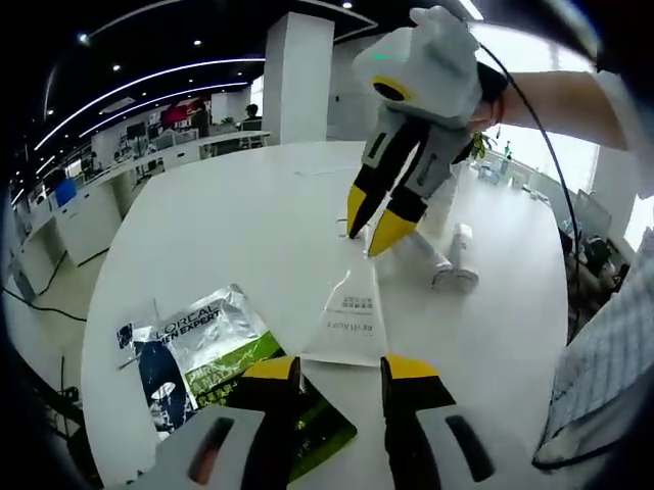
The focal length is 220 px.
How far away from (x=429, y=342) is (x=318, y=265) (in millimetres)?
129

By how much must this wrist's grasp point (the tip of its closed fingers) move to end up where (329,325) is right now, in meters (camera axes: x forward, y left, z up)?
(0.037, 0.003, -0.001)

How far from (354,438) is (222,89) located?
610.0 centimetres

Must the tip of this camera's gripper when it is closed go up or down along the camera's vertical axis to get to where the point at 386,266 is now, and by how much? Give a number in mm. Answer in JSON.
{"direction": "up", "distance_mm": 41}

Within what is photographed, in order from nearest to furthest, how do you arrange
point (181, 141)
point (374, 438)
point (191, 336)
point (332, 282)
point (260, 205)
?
point (374, 438), point (191, 336), point (332, 282), point (260, 205), point (181, 141)

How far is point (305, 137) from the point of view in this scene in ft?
7.879

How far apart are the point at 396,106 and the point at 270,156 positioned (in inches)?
25.74

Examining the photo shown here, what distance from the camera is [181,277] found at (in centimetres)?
18.8

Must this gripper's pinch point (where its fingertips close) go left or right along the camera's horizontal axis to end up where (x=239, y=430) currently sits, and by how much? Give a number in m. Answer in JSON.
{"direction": "left", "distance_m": 0.027}

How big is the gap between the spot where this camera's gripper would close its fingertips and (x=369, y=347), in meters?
0.036

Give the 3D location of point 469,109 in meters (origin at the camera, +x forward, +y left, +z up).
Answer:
(0.095, -0.086, 0.096)

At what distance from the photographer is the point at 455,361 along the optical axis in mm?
134

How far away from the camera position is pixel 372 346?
0.146 meters

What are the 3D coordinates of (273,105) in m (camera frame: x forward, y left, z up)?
(2.111, 0.788, 1.895)

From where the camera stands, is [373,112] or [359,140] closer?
[373,112]

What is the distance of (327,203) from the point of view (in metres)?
0.347

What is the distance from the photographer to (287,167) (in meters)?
0.540

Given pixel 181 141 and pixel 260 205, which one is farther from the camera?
pixel 181 141

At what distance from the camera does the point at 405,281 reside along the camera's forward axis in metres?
0.207

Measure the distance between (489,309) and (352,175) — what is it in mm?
433

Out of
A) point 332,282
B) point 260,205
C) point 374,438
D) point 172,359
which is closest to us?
point 374,438

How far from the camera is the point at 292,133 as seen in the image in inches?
89.83

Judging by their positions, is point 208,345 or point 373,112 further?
point 373,112

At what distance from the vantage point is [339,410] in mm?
108

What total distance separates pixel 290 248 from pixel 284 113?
255.1 cm

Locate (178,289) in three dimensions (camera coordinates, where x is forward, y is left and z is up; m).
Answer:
(0.174, 0.160, -0.032)

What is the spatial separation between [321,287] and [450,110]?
0.174 m
